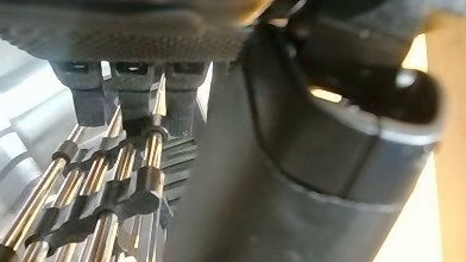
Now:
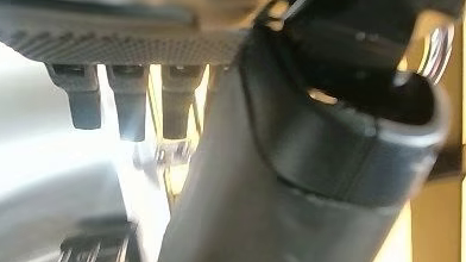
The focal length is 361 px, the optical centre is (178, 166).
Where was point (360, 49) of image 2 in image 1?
on the gripper
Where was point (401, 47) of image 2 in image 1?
on the gripper
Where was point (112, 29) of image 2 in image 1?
on the gripper
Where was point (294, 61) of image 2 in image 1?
on the gripper
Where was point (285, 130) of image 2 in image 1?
on the gripper
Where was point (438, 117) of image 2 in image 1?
on the gripper
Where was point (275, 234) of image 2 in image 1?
on the gripper
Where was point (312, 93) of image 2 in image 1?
on the gripper
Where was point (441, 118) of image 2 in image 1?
on the gripper
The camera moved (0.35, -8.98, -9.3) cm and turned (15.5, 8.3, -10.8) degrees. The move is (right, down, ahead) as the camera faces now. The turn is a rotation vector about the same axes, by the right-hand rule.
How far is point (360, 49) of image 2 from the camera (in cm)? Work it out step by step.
In image 1: it moves with the camera, so can't triangulate
Depth ≈ 5.7 cm
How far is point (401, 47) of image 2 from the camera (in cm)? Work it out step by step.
In image 1: it moves with the camera, so can't triangulate
Depth ≈ 5.6 cm
